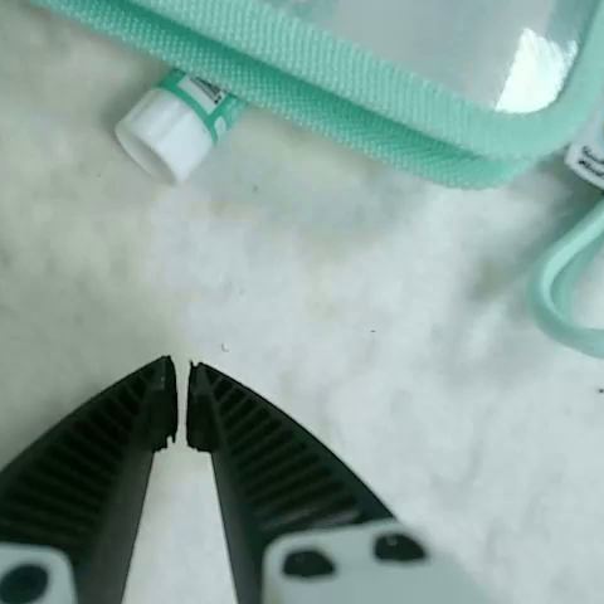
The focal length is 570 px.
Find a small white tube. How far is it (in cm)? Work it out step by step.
Position in the image: (175, 121)
Edge pixels: (144, 94), (211, 150)
Apparent span = sqrt((211 - 144)^2 + (150 - 94)^2) = 87 px
Actual span: about 2.0 cm
Distance = focal length * actual span / apparent span = 570 * 2.0 / 87 = 13.1 cm
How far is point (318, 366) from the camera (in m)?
0.149
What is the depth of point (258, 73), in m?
0.118
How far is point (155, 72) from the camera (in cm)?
15.1
